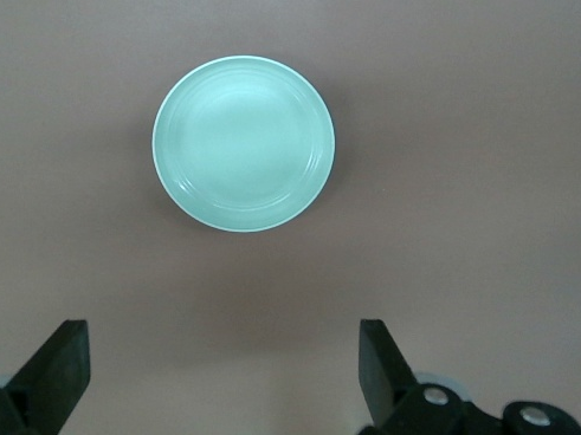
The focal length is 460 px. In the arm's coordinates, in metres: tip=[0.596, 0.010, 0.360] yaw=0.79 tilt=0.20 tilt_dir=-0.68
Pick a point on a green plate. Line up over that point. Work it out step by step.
Green plate: at (244, 143)
Where the gripper would land: (238, 119)
Offset right in the picture ≈ 0.006 m
Offset up in the picture ≈ -0.028 m
Picture right, in the arm's axes = (cos(yaw), sin(yaw)) = (cos(0.79), sin(0.79)) = (0.704, 0.710)
Picture up, in the arm's axes = (-sin(yaw), cos(yaw)) = (-0.710, 0.704)
Move = offset right × picture right + offset up × picture up = 0.006 × (0.704, 0.710) + (-0.028) × (-0.710, 0.704) = (0.024, -0.015) m
New position = tip + move = (0.596, 0.010) + (0.024, -0.015) = (0.620, -0.005) m
Length of the move = √(0.024² + (-0.015)²) = 0.028 m
Lined up before the move (within 0.02 m)? 0.028 ≥ 0.02, so no
